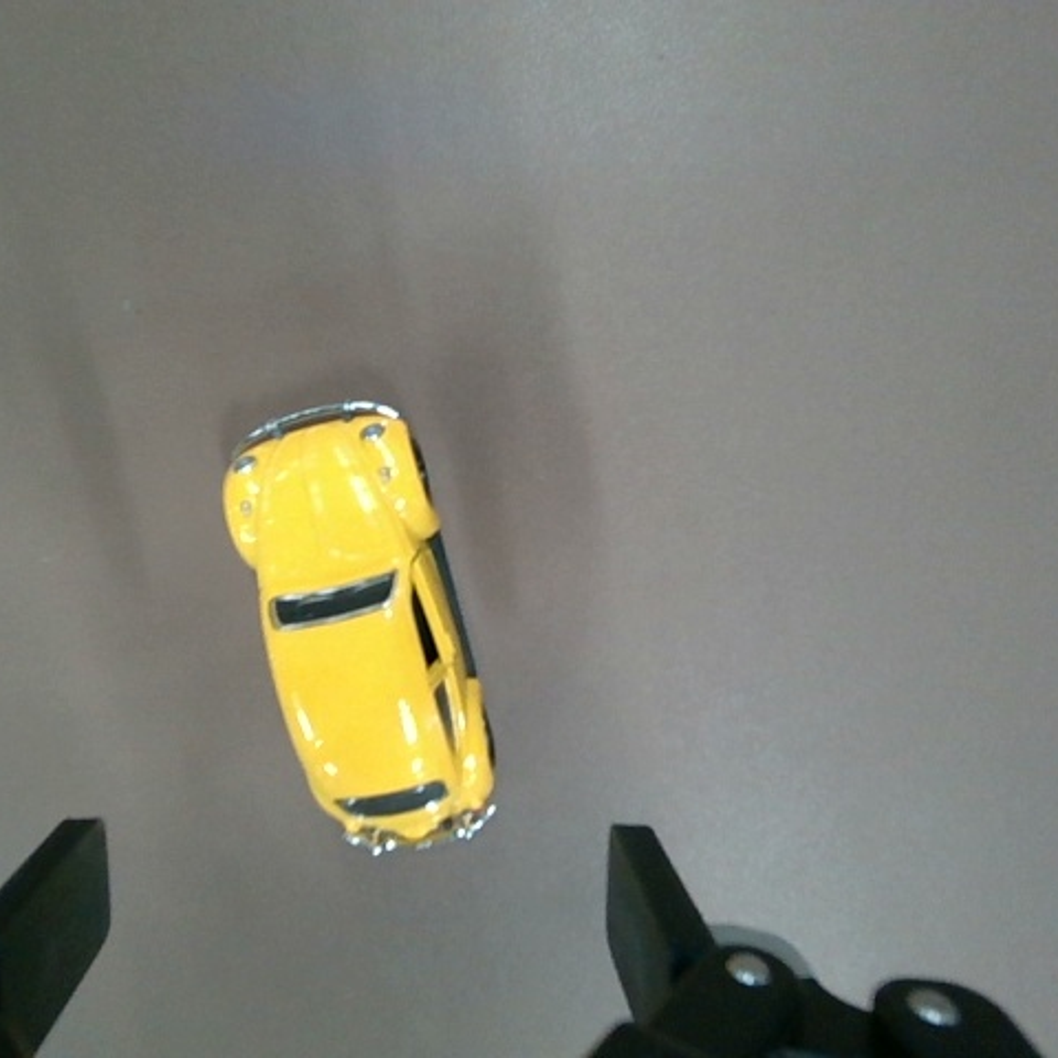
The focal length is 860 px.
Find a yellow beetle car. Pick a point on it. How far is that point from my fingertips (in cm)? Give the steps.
Where the fingertips would meet: pixel (365, 842), depth ≈ 16.4 cm
Yellow beetle car: pixel (331, 516), depth ≈ 18.8 cm
Forward = object depth − fingertip depth = 18.8 − 16.4 = 2.4 cm
Right of the fingertips ≈ -0.9 cm
Down from the fingertips ≈ -6.3 cm
Distance = √(forward² + right² + down²) = √(2.4² + (-0.9)² + (-6.3)²) = 6.8 cm
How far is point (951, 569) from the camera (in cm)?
20.3
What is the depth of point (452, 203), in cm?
19.6
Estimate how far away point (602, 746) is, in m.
0.22
